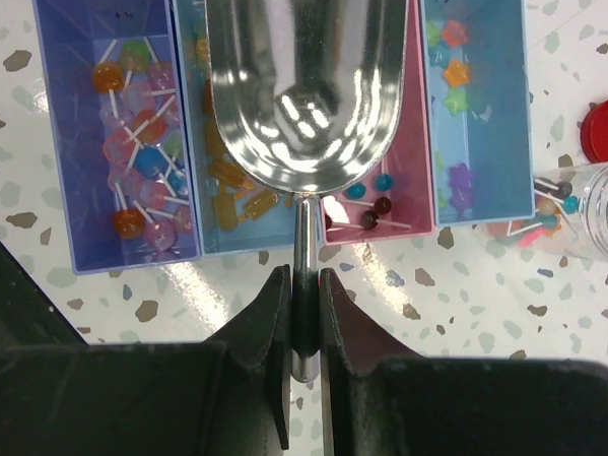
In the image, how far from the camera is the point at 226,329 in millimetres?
90

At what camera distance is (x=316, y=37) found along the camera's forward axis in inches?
4.64

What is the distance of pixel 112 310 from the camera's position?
302 mm

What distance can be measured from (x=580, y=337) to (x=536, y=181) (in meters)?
0.164

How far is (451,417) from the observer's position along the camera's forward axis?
0.101 ft

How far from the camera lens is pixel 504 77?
28.0 cm

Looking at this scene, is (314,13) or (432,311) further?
(432,311)

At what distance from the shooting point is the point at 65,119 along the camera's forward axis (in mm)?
238

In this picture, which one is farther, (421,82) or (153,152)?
(153,152)

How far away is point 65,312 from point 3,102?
0.518 feet

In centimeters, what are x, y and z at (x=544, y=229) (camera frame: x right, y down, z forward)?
(17.4, 0.1, 28.4)

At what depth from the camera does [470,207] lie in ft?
1.077

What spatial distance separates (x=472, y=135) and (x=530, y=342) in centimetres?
19.0

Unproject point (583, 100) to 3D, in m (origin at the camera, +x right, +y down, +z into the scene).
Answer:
(0.246, -0.113, 0.345)

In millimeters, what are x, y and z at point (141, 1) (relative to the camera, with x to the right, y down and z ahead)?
(-101, -140, 247)

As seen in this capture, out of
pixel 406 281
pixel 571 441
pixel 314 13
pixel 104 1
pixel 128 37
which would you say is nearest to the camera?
pixel 571 441

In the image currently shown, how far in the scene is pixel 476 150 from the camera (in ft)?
1.047

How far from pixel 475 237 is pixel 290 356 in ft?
0.861

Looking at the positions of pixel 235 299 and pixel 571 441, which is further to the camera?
pixel 235 299

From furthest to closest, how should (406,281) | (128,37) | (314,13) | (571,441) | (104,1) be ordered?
(406,281), (128,37), (104,1), (314,13), (571,441)

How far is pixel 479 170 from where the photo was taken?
0.318 metres

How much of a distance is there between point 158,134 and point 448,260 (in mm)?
250

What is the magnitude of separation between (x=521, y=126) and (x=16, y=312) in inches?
15.01
